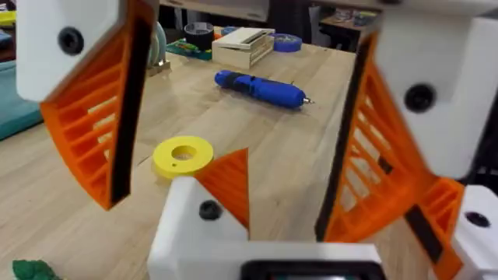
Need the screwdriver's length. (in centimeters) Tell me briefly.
22.2 centimeters, roughly.
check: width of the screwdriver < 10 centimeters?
yes
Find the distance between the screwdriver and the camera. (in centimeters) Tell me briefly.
Estimated at 56.5 centimeters.
